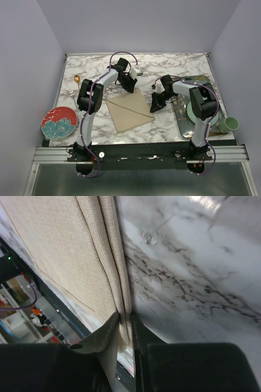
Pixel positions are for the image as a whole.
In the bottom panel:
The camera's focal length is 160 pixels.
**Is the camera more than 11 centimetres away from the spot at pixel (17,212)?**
yep

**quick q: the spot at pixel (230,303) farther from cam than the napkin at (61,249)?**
nope

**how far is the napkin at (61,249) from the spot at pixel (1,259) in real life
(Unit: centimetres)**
37.0 centimetres

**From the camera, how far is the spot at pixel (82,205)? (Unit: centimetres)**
10.0 centimetres

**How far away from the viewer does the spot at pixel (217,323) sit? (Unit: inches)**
3.5 inches

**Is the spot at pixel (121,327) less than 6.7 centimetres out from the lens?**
nope

